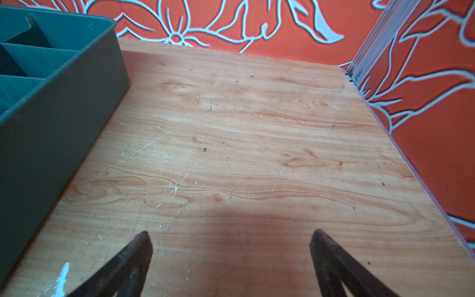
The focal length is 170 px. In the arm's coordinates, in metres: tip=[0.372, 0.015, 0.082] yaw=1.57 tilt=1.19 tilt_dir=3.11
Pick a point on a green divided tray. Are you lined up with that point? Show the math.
Green divided tray: pixel (65, 78)
Where the gripper would land if lowered straight down: (224, 260)
Offset right in the image ~ -0.156 m
Offset up in the image ~ 0.122 m
Image right, in the arm's axes = (cos(yaw), sin(yaw)) = (cos(1.57), sin(1.57)) = (0.001, 1.000)
Image up, in the arm's axes = (-sin(yaw), cos(yaw)) = (-1.000, 0.001)
Move = offset right * image right + offset up * image up = -0.156 * (0.001, 1.000) + 0.122 * (-1.000, 0.001) = (-0.122, -0.156) m
Target = tip + move = (0.372, 0.015) + (-0.122, -0.156) = (0.250, -0.141) m
Distance to move = sqrt((-0.122)**2 + (-0.156)**2) = 0.198 m
Lined up (within 0.02 m)? 0.198 >= 0.02, so no
